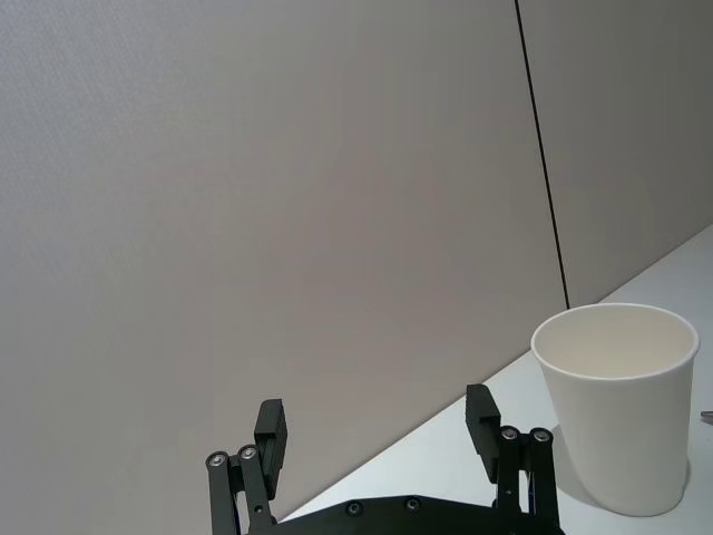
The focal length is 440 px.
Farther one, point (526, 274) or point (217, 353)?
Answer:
point (526, 274)
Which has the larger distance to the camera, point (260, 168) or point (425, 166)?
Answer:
point (425, 166)
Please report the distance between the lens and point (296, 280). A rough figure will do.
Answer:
33cm
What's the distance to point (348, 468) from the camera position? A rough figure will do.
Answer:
37cm
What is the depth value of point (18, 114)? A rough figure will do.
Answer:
24cm
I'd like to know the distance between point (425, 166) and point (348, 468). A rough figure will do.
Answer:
26cm
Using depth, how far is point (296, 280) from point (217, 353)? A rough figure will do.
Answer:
8cm
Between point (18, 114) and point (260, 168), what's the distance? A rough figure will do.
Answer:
14cm
